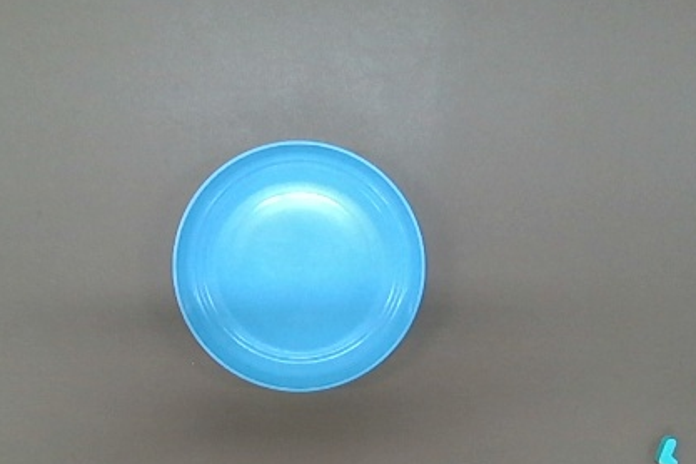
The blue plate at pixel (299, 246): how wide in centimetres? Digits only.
19.7
